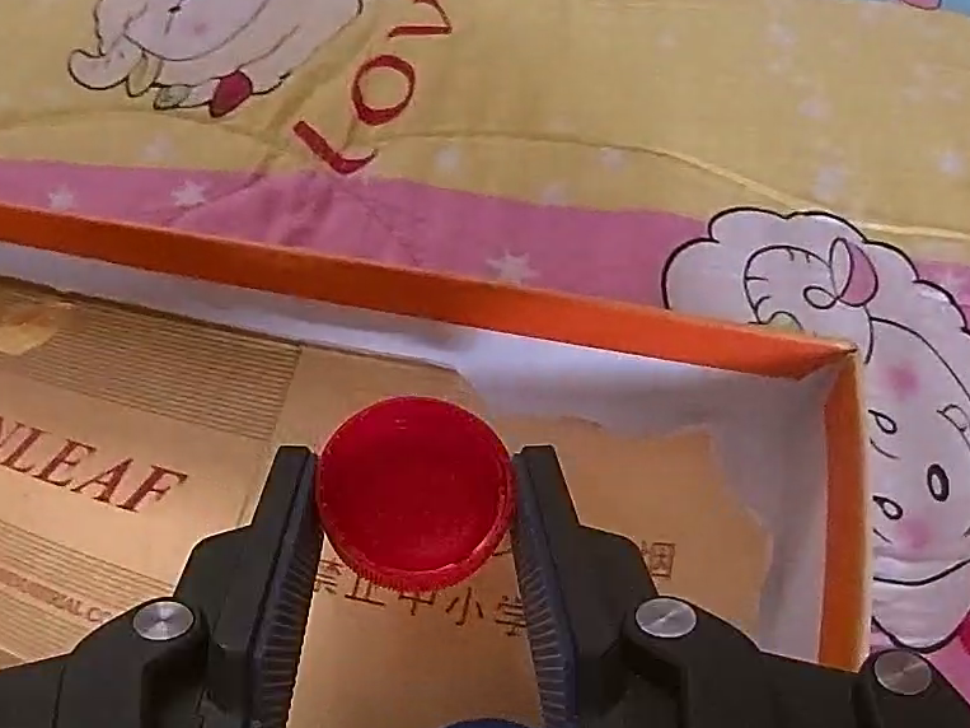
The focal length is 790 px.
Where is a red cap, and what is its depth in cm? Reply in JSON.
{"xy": [411, 477], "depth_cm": 11.8}
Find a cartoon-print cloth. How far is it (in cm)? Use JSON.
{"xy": [609, 75], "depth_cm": 22.7}
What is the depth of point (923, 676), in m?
0.062
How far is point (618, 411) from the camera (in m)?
0.152
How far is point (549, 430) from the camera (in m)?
0.154
